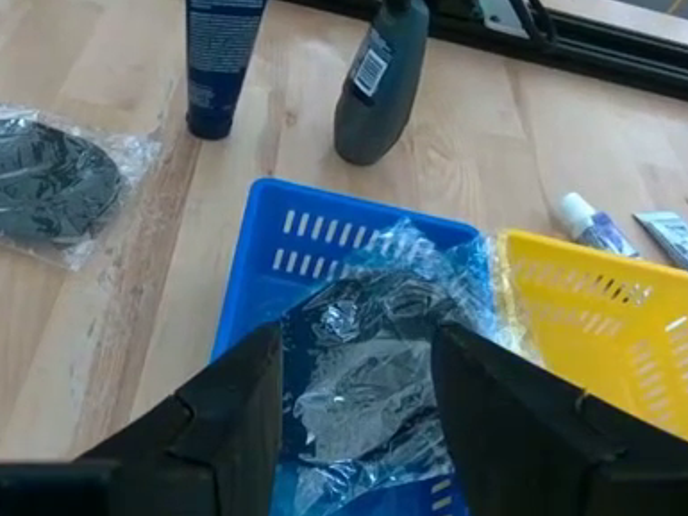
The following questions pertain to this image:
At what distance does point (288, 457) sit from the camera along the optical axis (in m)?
0.229

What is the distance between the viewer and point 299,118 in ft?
1.280

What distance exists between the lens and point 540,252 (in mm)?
295

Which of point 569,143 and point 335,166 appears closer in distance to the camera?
point 335,166

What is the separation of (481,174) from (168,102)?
0.217 m

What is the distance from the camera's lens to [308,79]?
1.384ft

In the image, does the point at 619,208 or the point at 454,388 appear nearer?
the point at 454,388

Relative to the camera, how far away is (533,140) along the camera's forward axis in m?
0.451

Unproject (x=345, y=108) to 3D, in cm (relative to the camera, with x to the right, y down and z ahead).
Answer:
(0.0, -9.1, 34.8)

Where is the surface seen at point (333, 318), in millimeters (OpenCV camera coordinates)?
(-5, 24, 228)

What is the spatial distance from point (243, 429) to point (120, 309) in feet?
0.719

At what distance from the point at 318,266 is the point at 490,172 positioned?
175mm

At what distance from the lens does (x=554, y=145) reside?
17.92 inches

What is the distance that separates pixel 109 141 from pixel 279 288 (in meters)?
0.136

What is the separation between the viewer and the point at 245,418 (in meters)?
0.069

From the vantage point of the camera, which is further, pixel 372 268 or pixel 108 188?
pixel 108 188

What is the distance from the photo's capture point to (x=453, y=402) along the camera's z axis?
0.096 metres

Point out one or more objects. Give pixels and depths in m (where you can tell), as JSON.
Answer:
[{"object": "bagged dark mesh puff", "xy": [369, 368]}, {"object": "blue tray", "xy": [315, 222], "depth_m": 0.278}, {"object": "dark blue tube", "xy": [224, 29], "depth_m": 0.299}]
